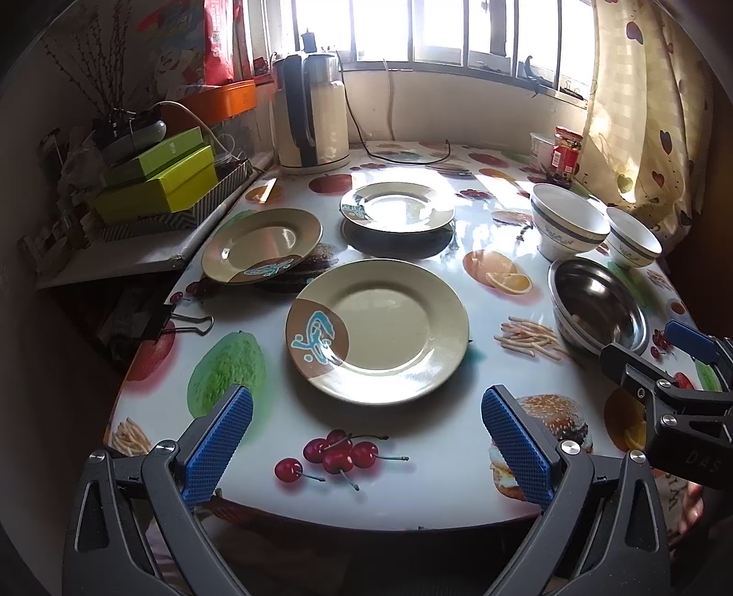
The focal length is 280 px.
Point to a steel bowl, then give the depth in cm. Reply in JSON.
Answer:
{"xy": [598, 307], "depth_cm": 22.6}

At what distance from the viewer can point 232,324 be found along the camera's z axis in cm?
24.7

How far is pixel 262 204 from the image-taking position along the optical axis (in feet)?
1.331

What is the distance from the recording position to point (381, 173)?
0.465 meters

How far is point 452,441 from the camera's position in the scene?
0.169 m

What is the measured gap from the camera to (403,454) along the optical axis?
0.543ft

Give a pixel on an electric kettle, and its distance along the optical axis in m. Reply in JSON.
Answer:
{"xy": [314, 119], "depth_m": 0.409}

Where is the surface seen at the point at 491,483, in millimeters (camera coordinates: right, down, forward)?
(84, 116, 145)

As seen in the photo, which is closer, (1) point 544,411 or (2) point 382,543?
(2) point 382,543

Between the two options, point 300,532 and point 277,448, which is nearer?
point 300,532

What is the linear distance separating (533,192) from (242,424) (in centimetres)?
34.7

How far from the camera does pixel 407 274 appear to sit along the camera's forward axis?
0.263 m

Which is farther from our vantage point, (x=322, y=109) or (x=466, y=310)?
(x=322, y=109)

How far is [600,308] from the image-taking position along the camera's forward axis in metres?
0.225

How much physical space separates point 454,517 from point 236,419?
14.3 cm

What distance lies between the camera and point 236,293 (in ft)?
0.903

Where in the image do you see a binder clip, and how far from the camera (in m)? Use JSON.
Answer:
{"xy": [179, 321], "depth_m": 0.253}

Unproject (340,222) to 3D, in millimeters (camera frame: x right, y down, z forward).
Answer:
(-31, -110, 353)

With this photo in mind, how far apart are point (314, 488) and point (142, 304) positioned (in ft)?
2.282

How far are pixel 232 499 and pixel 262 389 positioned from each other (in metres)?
0.090
